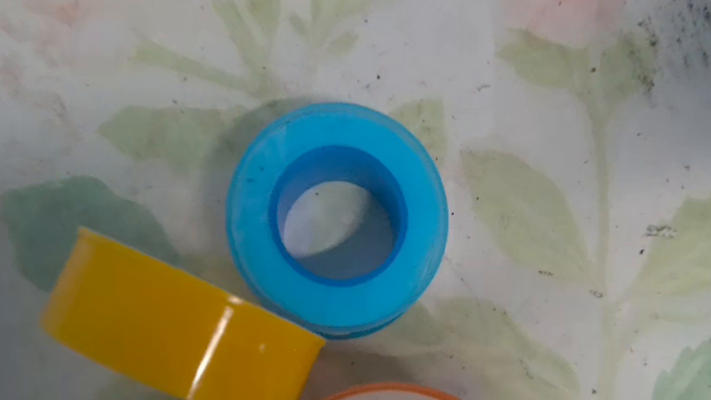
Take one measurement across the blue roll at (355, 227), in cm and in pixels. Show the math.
Physical size ≈ 5.5 cm
Endpoints: (241, 159), (435, 275)
Size in the image = √((435 − 241)² + (275 − 159)²) = 226 px
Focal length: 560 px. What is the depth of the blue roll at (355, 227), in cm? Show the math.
Depth = focal length × physical size / size in the image = 560 × 5.5 / 226 = 13.6 cm
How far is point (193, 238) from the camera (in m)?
0.15
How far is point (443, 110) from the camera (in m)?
0.17
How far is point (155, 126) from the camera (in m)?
0.16
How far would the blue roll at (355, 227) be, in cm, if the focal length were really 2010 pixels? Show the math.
Depth = focal length × physical size / size in the image = 2010 × 5.5 / 226 = 48.9 cm
